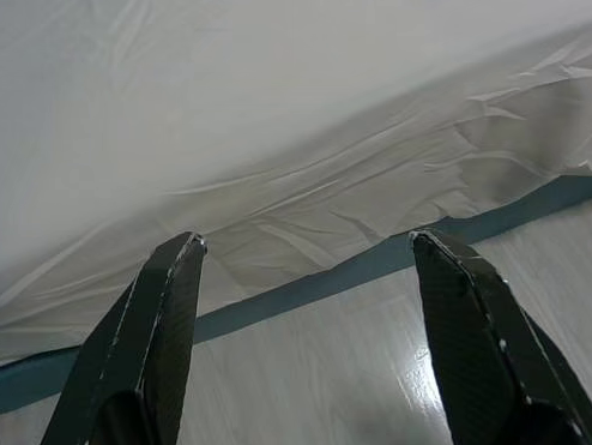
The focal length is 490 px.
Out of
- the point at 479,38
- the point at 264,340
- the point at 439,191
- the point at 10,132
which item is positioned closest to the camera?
the point at 479,38

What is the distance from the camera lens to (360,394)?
0.690 meters

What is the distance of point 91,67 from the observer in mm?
408

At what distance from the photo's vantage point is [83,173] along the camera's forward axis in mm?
374

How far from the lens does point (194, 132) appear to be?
1.199 feet

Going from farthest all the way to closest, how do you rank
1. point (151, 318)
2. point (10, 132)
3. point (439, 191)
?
1. point (439, 191)
2. point (10, 132)
3. point (151, 318)

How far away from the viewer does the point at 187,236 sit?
10.3cm

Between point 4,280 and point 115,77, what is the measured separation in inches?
7.57

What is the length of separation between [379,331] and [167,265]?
0.659 m

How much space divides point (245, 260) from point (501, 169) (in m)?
0.263

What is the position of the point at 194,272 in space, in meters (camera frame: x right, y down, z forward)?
(-0.022, 0.011, 0.104)

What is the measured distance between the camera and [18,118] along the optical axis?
406 millimetres

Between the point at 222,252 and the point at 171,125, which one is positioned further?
the point at 222,252

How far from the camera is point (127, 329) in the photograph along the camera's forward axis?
7.5cm

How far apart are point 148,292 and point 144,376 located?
16 mm

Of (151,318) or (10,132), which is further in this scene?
(10,132)

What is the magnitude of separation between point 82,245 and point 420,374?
0.506m

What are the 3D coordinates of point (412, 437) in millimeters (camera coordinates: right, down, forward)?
(156, 287, 663)

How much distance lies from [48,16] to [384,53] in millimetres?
329

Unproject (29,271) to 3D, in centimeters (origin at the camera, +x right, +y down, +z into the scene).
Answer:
(-21.9, 4.0, 38.2)

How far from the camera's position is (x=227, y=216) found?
385mm

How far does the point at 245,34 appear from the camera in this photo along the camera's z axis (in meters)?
0.387

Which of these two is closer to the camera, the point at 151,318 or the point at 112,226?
the point at 151,318
